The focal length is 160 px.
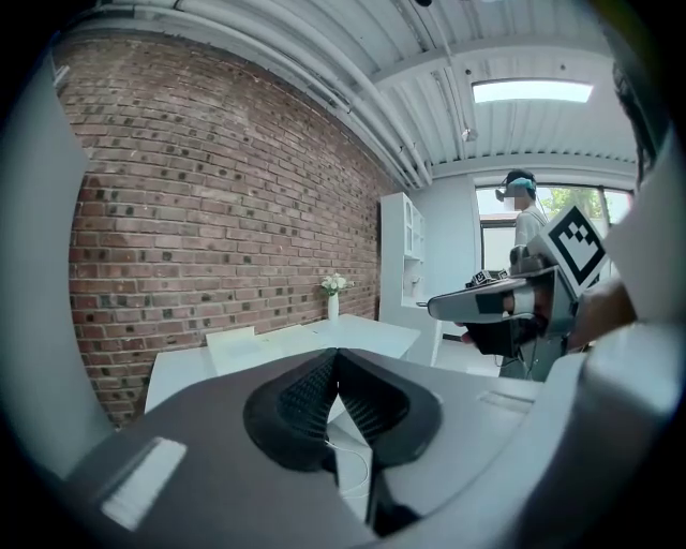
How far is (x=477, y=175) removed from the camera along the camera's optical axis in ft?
6.261

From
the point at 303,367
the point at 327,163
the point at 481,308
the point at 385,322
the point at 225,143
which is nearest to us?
the point at 303,367

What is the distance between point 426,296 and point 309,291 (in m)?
1.820

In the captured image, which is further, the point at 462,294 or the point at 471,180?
the point at 471,180

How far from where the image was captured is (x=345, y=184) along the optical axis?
1.312m

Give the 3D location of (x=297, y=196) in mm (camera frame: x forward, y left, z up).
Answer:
(955, 274, 487)

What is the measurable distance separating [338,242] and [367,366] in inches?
48.12

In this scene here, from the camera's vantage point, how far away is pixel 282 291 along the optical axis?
911mm

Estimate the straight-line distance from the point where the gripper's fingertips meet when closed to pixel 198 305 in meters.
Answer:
0.793

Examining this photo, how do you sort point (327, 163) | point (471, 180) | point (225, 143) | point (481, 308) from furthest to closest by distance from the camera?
point (471, 180) > point (327, 163) > point (225, 143) > point (481, 308)

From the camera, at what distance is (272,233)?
0.848 meters

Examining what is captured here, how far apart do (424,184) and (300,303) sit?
2707 mm

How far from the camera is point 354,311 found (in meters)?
1.473

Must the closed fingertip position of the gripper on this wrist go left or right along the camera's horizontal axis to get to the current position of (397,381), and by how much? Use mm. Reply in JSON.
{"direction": "right", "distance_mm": 18}

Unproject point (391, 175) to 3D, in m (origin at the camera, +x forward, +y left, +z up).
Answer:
(2.111, -0.751, 1.442)

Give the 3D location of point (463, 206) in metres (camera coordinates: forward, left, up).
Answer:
(2.118, -1.967, 1.071)

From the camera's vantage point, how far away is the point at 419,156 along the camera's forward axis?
165.3 cm

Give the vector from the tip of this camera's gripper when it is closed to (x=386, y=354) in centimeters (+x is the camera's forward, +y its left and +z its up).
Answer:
(55.9, -19.8, -31.3)

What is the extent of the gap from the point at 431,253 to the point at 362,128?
2067 millimetres

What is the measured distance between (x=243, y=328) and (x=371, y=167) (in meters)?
1.964

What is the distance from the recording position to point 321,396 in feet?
0.279

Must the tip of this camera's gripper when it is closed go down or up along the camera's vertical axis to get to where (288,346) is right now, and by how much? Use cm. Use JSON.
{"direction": "down", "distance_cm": 29.1}

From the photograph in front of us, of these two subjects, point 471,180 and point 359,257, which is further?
point 471,180

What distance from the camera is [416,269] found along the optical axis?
2076mm

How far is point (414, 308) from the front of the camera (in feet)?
4.881

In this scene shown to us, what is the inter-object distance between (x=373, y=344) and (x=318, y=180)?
1.131 meters
